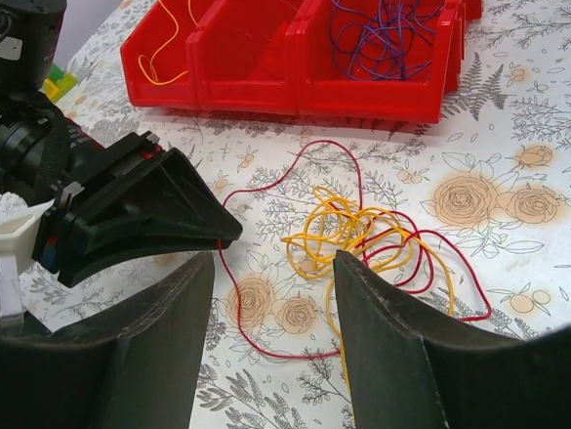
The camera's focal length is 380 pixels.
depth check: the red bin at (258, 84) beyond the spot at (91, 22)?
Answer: No
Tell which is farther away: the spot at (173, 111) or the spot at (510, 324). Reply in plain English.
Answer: The spot at (173, 111), it's more distant.
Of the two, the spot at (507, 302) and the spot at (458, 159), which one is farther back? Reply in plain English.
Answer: The more distant is the spot at (458, 159).
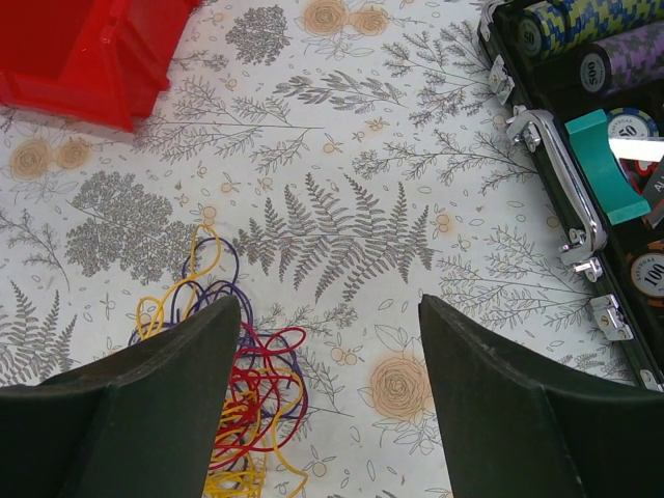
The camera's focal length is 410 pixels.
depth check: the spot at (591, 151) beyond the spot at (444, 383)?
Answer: Yes
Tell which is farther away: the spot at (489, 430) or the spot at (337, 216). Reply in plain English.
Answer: The spot at (337, 216), it's more distant.
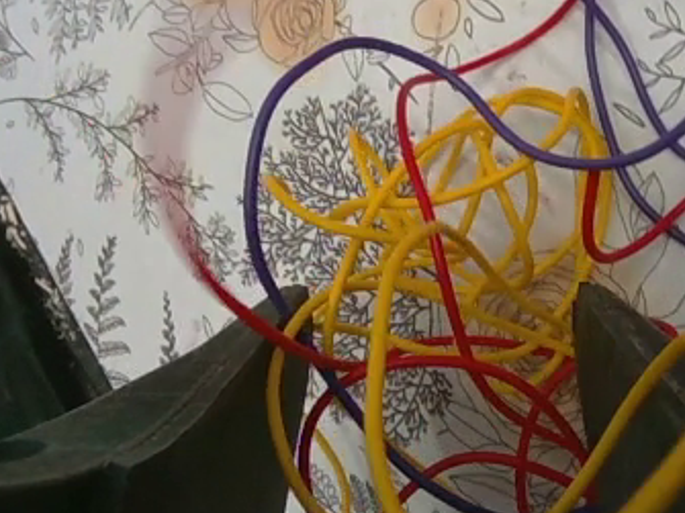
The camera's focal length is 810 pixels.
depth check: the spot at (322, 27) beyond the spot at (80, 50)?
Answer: No
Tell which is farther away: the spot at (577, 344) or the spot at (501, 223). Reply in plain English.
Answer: The spot at (501, 223), it's more distant.
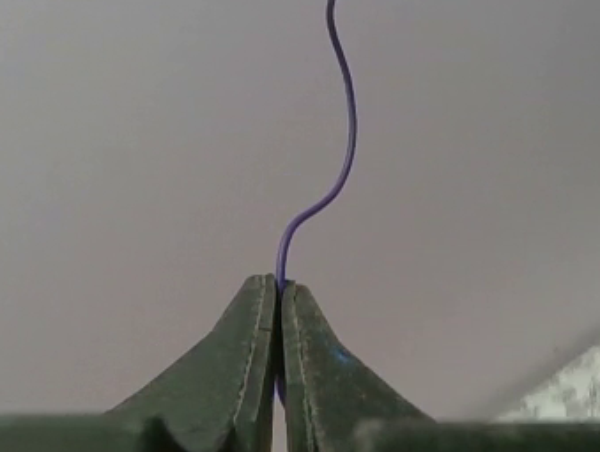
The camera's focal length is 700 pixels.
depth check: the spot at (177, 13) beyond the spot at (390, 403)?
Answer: Yes
